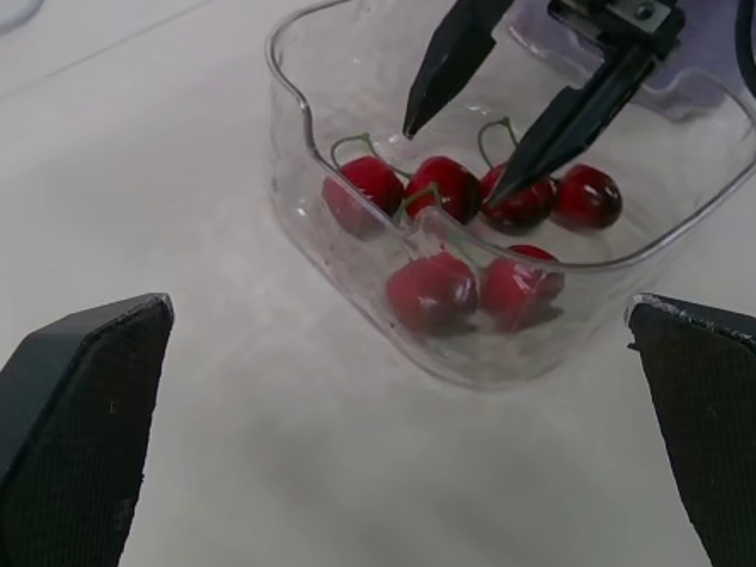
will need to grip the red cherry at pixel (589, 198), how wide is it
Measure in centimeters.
2.6 centimeters
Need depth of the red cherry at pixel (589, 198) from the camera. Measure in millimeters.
283 millimeters
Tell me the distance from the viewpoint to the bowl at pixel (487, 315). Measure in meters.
0.231 meters
